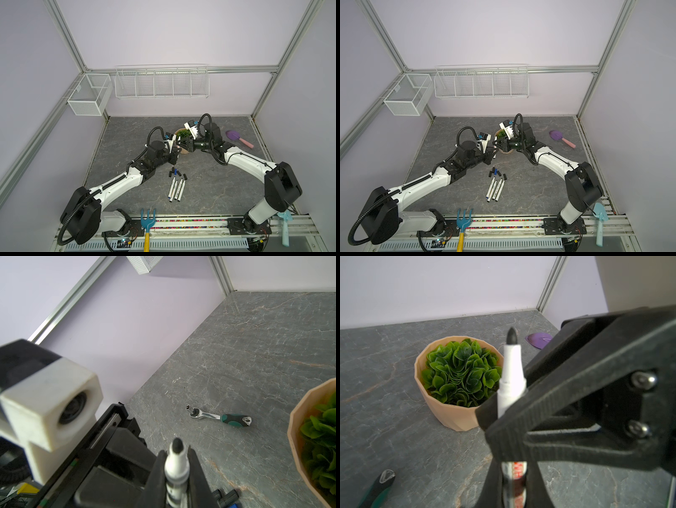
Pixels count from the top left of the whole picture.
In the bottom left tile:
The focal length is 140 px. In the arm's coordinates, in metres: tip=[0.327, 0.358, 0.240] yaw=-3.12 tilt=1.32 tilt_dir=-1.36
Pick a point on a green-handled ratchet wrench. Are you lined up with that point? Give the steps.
Green-handled ratchet wrench: at (218, 417)
Spot straight below the gripper: (260, 497)
Offset right in the picture: about -0.034 m
Offset up in the picture: about 0.143 m
Picture right, in the arm's axes = (cos(yaw), sin(yaw)) = (cos(-3.12), sin(-3.12)) = (-1.000, -0.022)
Picture up, in the arm's axes = (-sin(yaw), cos(yaw)) = (0.022, -1.000)
Move = offset right * picture right + offset up * picture up = -0.034 * (-1.000, -0.022) + 0.143 * (0.022, -1.000) = (0.037, -0.142) m
Target = tip + move = (0.327, 0.358) + (0.037, -0.142) = (0.364, 0.216) m
Distance to move = sqrt(0.037^2 + (-0.142)^2) = 0.147 m
Lined up (within 0.02 m)? 0.147 >= 0.02, so no
